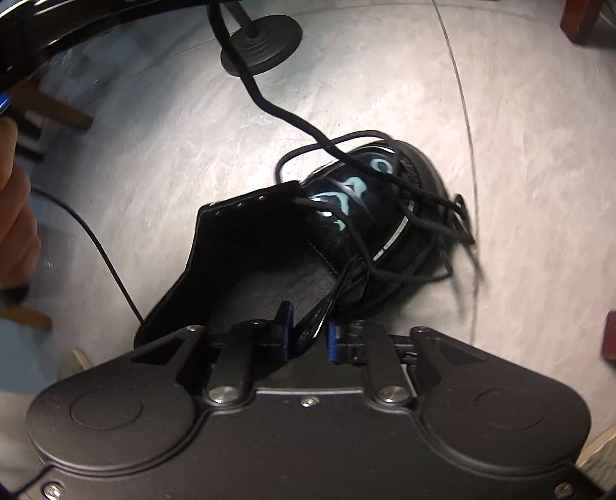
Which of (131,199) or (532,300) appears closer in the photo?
(532,300)

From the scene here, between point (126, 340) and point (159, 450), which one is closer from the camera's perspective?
point (159, 450)

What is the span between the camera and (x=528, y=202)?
0.622 ft

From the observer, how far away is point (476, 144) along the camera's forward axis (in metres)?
0.21

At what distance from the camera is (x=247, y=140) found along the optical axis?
285mm

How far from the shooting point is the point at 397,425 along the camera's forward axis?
4.9 cm

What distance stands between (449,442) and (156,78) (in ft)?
1.81

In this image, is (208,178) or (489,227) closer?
(489,227)

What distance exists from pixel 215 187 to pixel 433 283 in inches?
9.00

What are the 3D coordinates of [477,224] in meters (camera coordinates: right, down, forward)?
(0.134, -0.018, 0.203)

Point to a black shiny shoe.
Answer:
[347, 231]

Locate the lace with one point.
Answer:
(265, 104)

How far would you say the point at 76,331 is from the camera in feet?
1.13

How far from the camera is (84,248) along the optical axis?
36.4cm

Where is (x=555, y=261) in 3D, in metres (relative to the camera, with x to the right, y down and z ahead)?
(0.204, 0.012, 0.175)

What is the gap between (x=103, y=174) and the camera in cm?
37.8

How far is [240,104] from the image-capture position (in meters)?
0.30

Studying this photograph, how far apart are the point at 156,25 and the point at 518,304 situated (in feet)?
2.68

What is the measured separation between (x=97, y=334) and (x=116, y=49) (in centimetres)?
72.8
